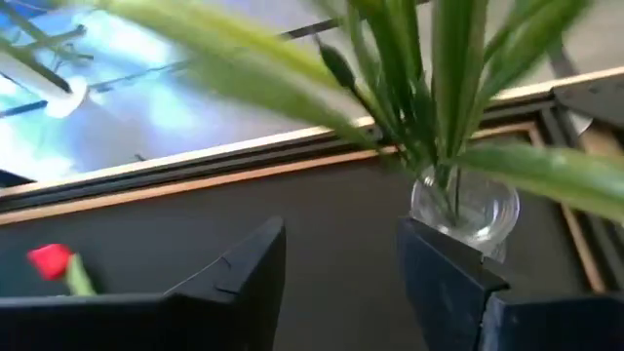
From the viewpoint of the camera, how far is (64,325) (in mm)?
34

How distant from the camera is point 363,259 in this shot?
0.294 meters

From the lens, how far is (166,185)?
1.320ft

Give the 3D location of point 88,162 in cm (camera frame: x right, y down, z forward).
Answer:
(-136.9, -8.1, 186.5)

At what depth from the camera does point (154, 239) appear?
1.227 feet

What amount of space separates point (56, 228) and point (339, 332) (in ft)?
1.359

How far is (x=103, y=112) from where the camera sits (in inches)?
79.99

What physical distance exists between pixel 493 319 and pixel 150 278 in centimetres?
37.7

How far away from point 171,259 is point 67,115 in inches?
94.84

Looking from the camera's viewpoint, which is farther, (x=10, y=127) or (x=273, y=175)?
(x=10, y=127)

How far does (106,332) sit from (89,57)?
3.057 m

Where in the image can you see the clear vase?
(465, 210)

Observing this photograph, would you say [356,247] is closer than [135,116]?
Yes

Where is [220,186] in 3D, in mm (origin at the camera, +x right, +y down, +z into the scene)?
(-117, 13, 380)

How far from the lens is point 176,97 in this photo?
74.04 inches

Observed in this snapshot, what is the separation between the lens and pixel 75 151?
1939 millimetres

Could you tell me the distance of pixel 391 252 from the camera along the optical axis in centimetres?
29.0

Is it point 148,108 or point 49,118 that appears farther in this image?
point 49,118
